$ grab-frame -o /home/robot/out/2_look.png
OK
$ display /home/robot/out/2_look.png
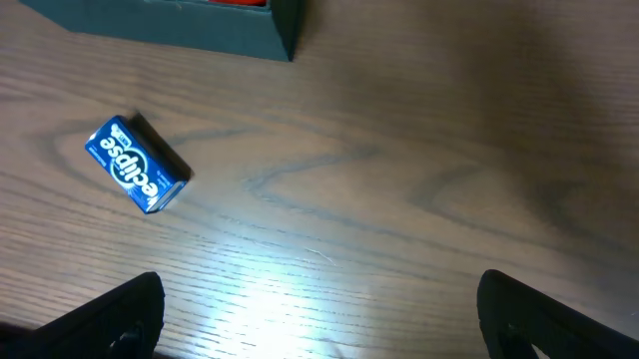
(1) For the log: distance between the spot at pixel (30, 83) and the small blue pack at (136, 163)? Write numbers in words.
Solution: Fourteen centimetres.
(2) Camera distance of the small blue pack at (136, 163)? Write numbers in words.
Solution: Twenty-five centimetres.
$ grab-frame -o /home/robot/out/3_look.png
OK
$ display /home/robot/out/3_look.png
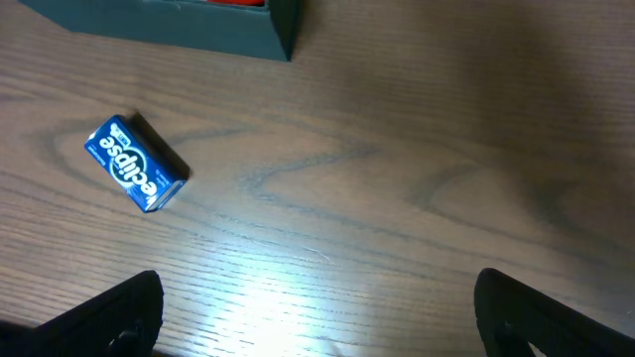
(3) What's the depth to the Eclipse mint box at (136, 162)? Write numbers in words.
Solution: Twenty-five centimetres.
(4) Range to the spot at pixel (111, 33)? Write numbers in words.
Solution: Twenty-seven centimetres.
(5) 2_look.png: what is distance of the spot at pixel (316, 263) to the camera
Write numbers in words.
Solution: Twenty-six centimetres.
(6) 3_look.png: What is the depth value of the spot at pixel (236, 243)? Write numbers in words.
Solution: Twenty-seven centimetres.
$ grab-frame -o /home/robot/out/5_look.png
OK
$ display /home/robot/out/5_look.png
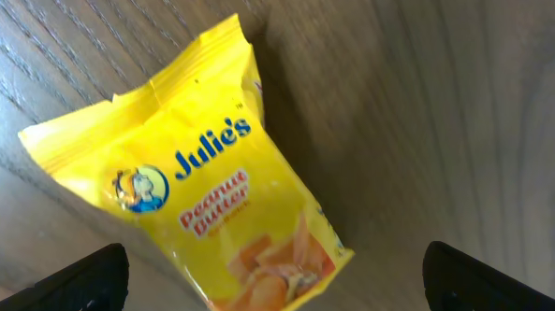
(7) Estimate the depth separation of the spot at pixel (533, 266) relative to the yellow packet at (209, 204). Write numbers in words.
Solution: Thirteen centimetres.
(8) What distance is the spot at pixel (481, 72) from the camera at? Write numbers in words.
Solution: Fifteen centimetres.
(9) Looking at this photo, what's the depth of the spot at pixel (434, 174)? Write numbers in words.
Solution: Sixteen centimetres.
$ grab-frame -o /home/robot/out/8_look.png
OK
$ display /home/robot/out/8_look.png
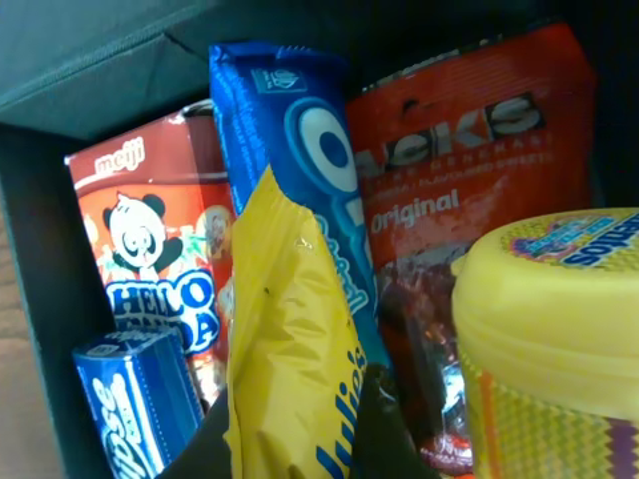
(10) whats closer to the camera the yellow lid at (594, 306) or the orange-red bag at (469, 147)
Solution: The yellow lid.
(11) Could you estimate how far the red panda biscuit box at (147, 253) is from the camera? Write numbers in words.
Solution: Fifteen centimetres.
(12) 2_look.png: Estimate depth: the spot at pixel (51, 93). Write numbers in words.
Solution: Twenty-nine centimetres.
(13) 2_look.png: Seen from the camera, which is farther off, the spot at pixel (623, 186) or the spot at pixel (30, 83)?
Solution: The spot at pixel (30, 83).
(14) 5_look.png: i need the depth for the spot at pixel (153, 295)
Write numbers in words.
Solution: Thirteen centimetres.
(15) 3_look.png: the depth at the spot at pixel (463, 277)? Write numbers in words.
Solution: Twenty-five centimetres.
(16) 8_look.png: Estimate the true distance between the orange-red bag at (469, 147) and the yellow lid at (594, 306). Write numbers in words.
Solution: Nine centimetres.
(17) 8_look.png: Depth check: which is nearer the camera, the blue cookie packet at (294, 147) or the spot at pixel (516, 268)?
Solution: The spot at pixel (516, 268).
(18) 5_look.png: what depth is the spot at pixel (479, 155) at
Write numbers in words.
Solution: Sixteen centimetres.
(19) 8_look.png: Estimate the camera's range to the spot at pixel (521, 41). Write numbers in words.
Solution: Fifteen centimetres.
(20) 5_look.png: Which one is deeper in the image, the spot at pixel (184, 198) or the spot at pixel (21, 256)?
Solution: The spot at pixel (21, 256).
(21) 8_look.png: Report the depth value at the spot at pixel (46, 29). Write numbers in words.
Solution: Fourteen centimetres.
